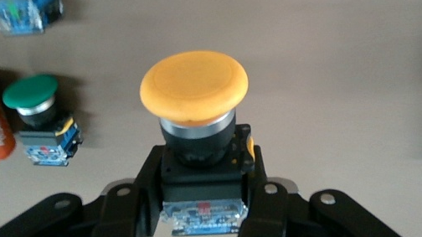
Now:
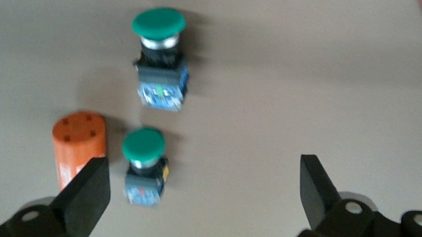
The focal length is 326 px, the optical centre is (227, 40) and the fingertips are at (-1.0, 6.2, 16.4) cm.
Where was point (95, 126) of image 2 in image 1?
out of view
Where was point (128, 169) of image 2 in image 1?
[23, 125]
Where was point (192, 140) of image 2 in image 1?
[92, 82]
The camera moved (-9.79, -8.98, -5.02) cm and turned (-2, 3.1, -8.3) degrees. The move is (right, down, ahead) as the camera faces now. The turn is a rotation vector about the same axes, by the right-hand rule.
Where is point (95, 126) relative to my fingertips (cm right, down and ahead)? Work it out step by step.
Same point in image 1: out of view, so can't triangulate
Depth by eye ≈ 30.2 cm
Right of the camera ≈ -12.3 cm
Down from the camera ≈ 8.1 cm
From the fingertips = (right, down, depth) - fingertips = (-12.3, 8.1, 30.2) - (-1.0, 6.2, 16.4) = (-11.3, 1.9, 13.8) cm
Is that point where the fingertips would close? no
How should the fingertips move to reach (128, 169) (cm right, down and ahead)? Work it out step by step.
Same point in image 1: (23, 125)
Lens distortion: small
Without the rotation = (23, 125) rotated by (2, -3.1, 8.3) degrees = (-11, 83)
Shift in x = -11 - 128 = -139 px
Pixels from centre = -11 - 227 = -238 px
Depth = (focal length × move right - pixels from centre × move ahead) / shift = (326 × (-9.79) - (-238) × (-5.02)) / (-139) = (-3191.54 - 1194.76) / (-139) = -4386.3 / (-139) = 31.6 cm
Right of the camera = (x - centre x) × depth / focal length = (128 - 227) × 31.6 / 326 = -9.6 cm
Down from the camera = (y - centre y) × depth / focal length = (169 - 40) × 31.6 / 326 = 12.5 cm
From the fingertips = (right, down, depth) - fingertips = (-9.6, 12.5, 31.6) - (-1.0, 6.2, 16.4) = (-8.6, 6.3, 15.2) cm
Is that point where the fingertips would close? no
